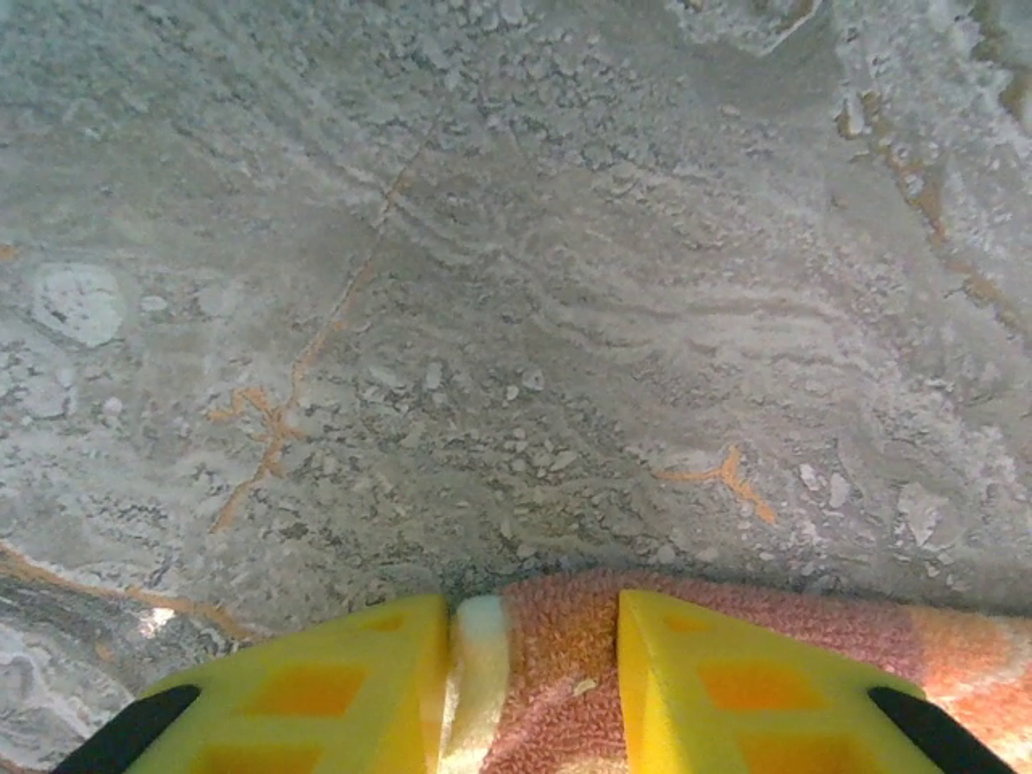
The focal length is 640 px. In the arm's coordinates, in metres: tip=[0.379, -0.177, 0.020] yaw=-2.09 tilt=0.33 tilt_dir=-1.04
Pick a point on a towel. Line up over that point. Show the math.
Towel: at (532, 686)
Spot straight below the gripper: (532, 626)
Gap right in the picture ≈ 0.000 m
Gap up in the picture ≈ -0.008 m
Picture right, in the arm's axes = (cos(yaw), sin(yaw)) = (cos(-2.09), sin(-2.09)) = (-0.496, -0.868)
Picture up, in the arm's axes = (-sin(yaw), cos(yaw)) = (0.868, -0.496)
Move = gap right × picture right + gap up × picture up = 0.000 × (-0.496, -0.868) + (-0.008) × (0.868, -0.496) = (-0.007, 0.004) m
Goal = tip + move = (0.379, -0.177) + (-0.007, 0.004) = (0.372, -0.173) m
Distance to move = √((-0.007)² + 0.004²) = 0.008 m
Lined up before moving (within 0.02 m)? 0.008 < 0.02, so yes
